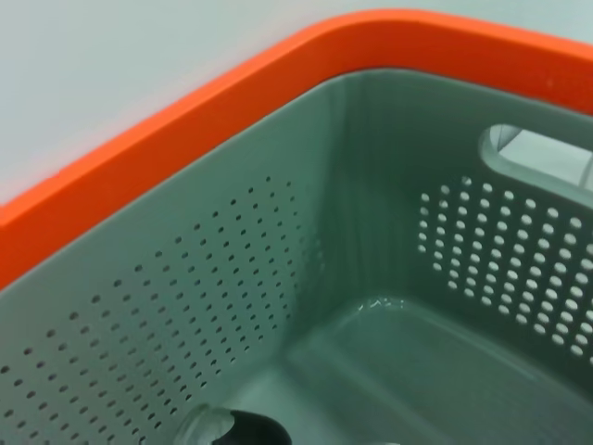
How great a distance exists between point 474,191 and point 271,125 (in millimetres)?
102

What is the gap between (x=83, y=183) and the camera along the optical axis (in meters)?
0.197

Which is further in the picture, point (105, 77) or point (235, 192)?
point (235, 192)

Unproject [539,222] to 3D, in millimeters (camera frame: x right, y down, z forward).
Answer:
(111, -2, 253)

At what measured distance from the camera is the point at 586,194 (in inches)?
9.30

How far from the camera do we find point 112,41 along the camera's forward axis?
0.620 ft

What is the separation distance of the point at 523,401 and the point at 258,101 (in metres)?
0.217

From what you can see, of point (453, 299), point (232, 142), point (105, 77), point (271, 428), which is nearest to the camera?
point (105, 77)

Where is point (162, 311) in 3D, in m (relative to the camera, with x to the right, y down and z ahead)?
(-0.058, 0.038, 0.255)

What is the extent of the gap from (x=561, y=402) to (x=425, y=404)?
7.1cm

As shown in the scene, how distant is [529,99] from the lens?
0.220 m

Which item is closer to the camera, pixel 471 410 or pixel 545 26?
pixel 471 410

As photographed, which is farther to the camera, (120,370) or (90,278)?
(120,370)

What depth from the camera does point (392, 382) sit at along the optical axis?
0.328 m

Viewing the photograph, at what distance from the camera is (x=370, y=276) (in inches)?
13.70

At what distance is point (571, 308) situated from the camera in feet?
0.898

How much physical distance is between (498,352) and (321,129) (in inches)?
6.76

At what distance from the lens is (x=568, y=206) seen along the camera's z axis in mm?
239

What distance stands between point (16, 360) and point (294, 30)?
171 mm

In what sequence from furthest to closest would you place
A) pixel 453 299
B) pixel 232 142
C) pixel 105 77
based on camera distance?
pixel 453 299, pixel 232 142, pixel 105 77

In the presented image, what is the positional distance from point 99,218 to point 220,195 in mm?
54

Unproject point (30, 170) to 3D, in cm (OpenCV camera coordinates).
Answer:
(-8.7, -1.9, 19.1)

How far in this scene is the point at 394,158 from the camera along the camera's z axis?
27.9 cm
